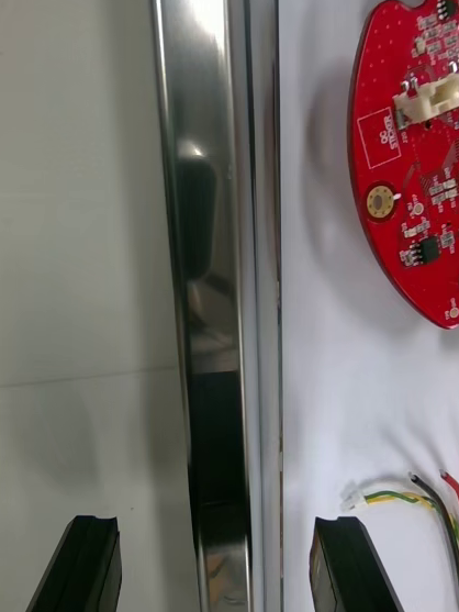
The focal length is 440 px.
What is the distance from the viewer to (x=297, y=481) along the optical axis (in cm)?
11.9

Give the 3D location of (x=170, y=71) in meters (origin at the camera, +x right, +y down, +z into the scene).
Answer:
(-0.009, -0.034, 0.064)

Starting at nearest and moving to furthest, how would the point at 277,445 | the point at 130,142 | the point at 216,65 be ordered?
the point at 216,65
the point at 130,142
the point at 277,445

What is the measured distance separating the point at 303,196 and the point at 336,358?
0.04m

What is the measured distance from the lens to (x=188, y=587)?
0.410 ft

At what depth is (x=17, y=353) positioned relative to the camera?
0.10 meters

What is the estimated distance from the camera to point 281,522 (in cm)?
12.2

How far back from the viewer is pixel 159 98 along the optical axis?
64 mm

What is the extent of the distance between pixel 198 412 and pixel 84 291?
42 millimetres

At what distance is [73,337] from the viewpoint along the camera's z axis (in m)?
0.10

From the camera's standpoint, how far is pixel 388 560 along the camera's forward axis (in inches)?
5.15

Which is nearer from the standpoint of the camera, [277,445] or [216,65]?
[216,65]

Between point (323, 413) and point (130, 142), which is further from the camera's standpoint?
point (323, 413)

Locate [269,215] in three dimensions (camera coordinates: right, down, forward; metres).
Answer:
(0.009, -0.020, 0.097)

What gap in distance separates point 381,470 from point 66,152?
11.5 centimetres

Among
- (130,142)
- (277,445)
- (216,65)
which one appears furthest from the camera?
(277,445)

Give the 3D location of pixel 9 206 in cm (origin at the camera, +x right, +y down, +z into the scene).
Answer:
(-4.8, -2.2, 9.4)

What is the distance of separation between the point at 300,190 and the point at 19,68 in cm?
6.4

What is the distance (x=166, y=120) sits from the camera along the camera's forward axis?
0.06 meters

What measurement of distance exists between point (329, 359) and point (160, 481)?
0.06 m

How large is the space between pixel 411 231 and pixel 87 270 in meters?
0.07

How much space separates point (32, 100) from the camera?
8.9 centimetres

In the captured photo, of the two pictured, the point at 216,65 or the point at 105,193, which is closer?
the point at 216,65
